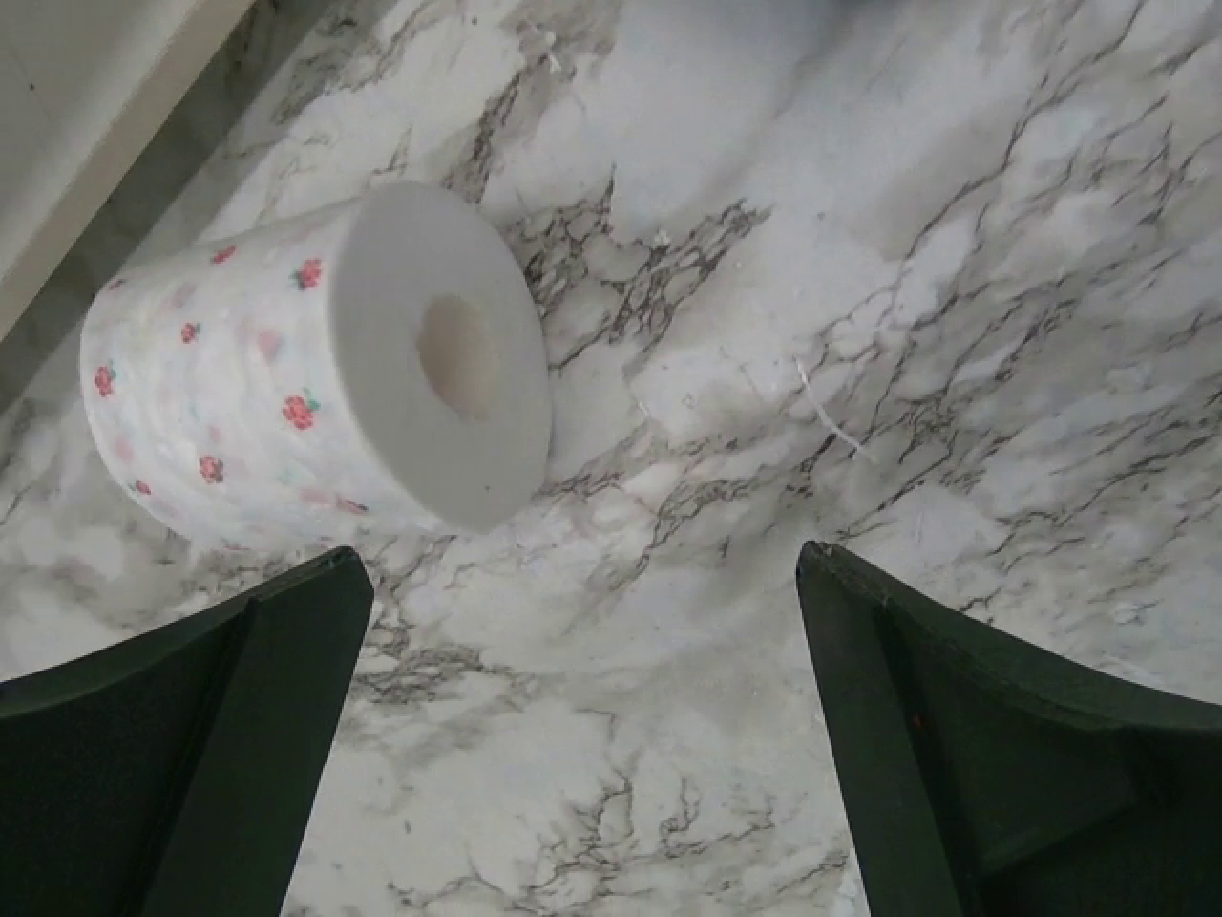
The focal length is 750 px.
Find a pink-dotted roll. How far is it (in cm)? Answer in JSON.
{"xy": [316, 373], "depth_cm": 19.2}
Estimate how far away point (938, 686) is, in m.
0.087
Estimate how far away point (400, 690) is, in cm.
33.3
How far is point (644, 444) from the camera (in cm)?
27.1
